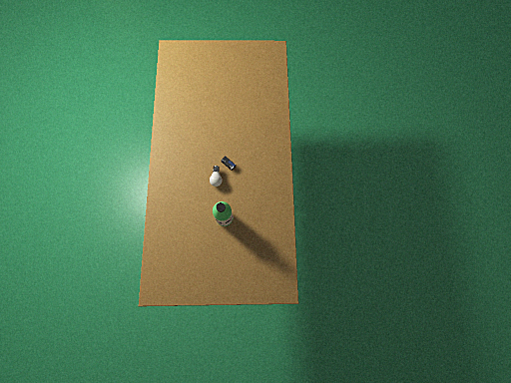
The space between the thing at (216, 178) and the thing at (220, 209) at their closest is 91 millimetres.
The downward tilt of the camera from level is 74°.
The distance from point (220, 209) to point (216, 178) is 208 millimetres.
